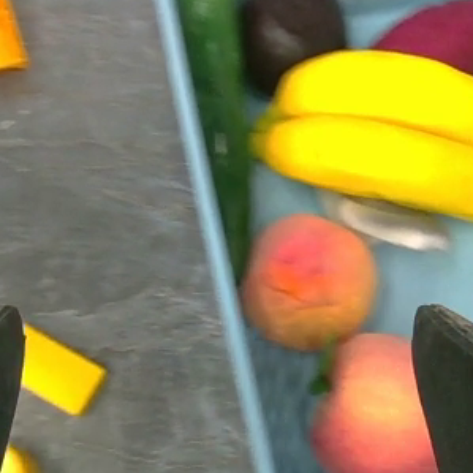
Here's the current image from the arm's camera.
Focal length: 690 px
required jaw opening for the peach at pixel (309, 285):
5.8 cm
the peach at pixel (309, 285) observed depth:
29.3 cm
